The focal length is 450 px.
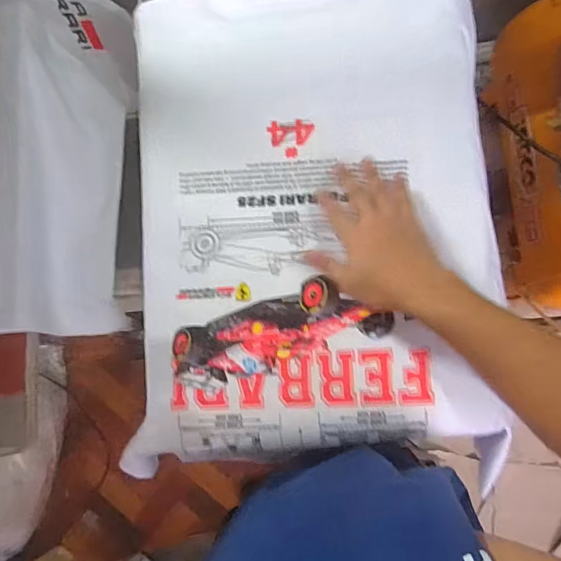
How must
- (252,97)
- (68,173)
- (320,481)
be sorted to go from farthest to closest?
(68,173) → (252,97) → (320,481)

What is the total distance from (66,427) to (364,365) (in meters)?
1.32

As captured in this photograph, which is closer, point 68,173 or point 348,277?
point 348,277

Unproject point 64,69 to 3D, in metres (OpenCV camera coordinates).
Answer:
(-0.294, -0.290, 0.642)

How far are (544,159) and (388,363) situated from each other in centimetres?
65.5

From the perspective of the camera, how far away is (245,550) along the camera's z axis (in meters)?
0.34

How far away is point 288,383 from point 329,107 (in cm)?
32.2

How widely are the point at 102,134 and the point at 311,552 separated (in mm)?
605

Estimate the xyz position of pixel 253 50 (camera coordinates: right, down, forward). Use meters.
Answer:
(-0.030, -0.273, 0.533)

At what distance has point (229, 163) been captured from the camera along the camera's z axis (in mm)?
533

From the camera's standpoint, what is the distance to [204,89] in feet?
1.77

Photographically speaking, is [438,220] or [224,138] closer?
[438,220]

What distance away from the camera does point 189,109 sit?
542 millimetres

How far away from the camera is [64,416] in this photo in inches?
57.85

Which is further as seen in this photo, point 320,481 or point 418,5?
point 418,5

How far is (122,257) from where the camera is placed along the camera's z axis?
2.088ft

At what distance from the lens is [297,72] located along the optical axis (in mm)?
528

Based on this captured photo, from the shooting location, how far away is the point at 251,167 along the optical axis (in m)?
0.53

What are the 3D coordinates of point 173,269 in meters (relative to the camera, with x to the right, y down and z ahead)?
(-0.120, -0.013, 0.521)

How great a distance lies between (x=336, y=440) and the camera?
47.9cm

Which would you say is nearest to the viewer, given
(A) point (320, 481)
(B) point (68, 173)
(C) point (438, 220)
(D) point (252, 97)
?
(A) point (320, 481)

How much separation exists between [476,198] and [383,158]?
0.378ft

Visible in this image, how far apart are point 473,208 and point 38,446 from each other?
1.33 meters
